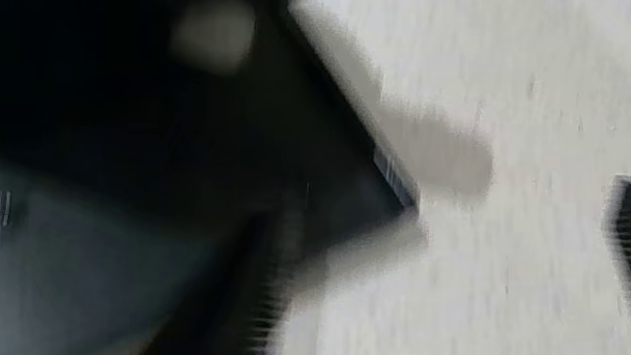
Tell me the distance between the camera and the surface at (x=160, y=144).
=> 22.5 cm
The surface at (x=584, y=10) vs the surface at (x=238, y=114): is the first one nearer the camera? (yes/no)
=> No
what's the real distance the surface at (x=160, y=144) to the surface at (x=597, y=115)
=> 20.1 cm
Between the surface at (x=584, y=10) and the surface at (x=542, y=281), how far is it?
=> 17.3 cm
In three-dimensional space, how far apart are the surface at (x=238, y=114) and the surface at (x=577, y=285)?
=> 14.9 cm
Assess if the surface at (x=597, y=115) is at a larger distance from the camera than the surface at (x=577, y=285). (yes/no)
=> Yes
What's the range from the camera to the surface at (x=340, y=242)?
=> 22.7 cm
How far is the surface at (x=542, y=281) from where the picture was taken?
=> 23.5 cm
